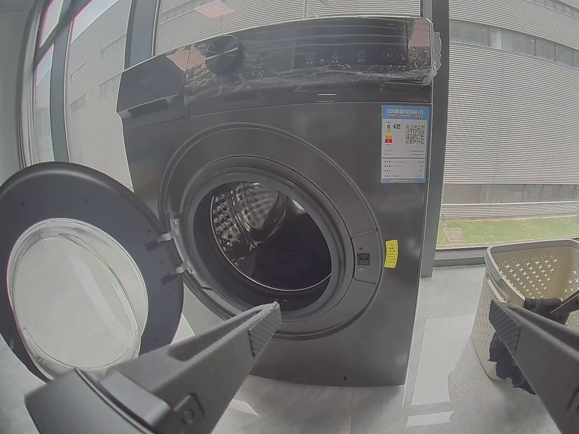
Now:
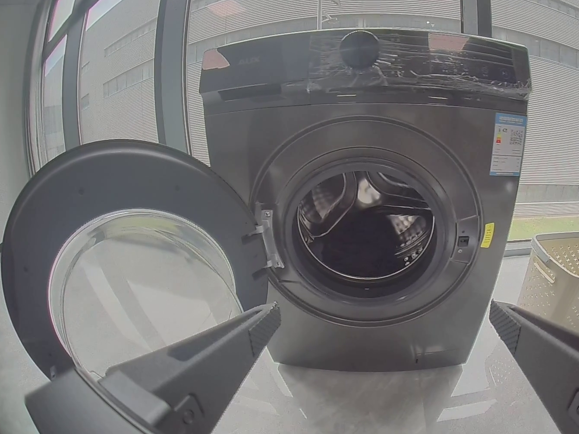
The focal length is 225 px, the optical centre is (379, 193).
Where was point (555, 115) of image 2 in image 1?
[530, 110]
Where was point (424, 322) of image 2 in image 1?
[340, 341]
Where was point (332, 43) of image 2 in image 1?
[205, 53]
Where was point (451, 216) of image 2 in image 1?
[344, 231]
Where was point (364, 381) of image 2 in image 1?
[296, 392]
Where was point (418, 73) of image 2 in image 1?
[279, 71]
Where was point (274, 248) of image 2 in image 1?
[185, 255]
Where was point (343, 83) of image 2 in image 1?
[212, 92]
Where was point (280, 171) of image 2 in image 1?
[177, 181]
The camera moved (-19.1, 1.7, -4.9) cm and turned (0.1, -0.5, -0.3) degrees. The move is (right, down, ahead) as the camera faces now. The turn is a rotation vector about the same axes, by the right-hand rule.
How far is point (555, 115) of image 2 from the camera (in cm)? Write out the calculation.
Same point in image 1: (530, 110)
Lens distortion: too large to triangulate
Estimated depth ≈ 93.7 cm
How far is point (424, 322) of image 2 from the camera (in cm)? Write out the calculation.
Same point in image 1: (340, 341)
Lens distortion: too large to triangulate
Estimated depth ≈ 48.4 cm
